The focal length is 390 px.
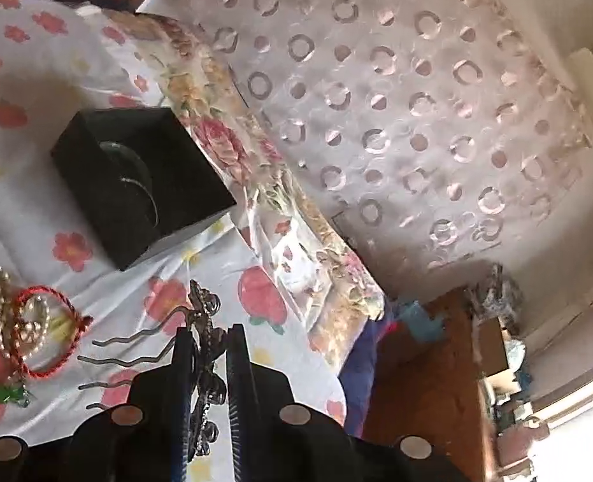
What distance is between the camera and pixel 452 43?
1.75 meters

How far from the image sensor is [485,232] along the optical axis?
205.4cm

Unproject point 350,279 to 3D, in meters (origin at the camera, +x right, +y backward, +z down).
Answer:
(0.194, -1.381, 0.133)

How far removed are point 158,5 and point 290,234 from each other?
1835 mm

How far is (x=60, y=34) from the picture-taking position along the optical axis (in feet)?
1.23

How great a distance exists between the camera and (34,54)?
32.3 cm

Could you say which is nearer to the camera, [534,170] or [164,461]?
[164,461]

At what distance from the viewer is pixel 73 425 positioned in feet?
0.65

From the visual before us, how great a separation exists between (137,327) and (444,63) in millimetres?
2036

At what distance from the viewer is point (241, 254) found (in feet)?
1.49

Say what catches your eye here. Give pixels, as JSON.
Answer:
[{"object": "dark metal hair comb", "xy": [202, 374]}, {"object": "red cord bracelet", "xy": [49, 332]}]

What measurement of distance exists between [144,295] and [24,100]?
8.66 inches

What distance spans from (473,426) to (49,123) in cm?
158.0

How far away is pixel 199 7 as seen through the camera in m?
1.96

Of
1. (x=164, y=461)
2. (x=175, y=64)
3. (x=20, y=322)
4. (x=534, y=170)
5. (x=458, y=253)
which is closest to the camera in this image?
(x=164, y=461)

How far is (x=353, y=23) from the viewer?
6.031ft

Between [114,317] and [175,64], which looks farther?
[175,64]

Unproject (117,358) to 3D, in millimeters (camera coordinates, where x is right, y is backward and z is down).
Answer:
(-126, -253, 86)
